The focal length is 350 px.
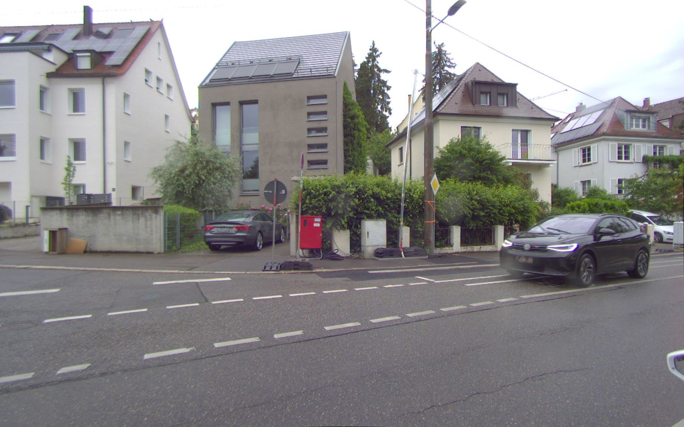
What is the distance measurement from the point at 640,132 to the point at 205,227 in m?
38.0

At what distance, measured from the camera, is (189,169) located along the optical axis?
14.6 meters

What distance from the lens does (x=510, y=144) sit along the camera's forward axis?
23.7m

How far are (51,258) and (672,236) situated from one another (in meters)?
26.6

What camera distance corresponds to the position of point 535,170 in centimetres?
2515

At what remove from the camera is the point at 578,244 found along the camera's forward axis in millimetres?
7998

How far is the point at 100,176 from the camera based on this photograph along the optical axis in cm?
2191

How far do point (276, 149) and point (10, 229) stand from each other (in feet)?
38.3

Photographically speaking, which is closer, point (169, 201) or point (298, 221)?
point (298, 221)

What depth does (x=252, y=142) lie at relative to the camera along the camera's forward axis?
1937 centimetres

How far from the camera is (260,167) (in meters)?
18.9

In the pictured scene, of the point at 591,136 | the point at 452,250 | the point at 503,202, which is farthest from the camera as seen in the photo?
the point at 591,136

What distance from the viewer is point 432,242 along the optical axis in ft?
43.4

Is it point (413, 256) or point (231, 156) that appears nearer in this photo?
point (413, 256)

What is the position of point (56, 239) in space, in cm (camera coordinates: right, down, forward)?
(-944, 73, 1149)

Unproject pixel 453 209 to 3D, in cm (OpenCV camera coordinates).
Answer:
(421, -27, 1354)

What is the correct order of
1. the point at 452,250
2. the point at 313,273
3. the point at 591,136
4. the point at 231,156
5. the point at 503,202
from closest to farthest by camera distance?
the point at 313,273, the point at 452,250, the point at 503,202, the point at 231,156, the point at 591,136

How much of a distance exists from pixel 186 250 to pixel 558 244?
36.7 feet

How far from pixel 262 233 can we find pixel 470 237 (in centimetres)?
841

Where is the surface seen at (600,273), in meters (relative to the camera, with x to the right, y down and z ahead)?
(6.74, 1.46, 9.23)

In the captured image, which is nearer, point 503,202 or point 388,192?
point 388,192

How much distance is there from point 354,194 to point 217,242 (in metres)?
4.98

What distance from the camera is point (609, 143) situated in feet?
103
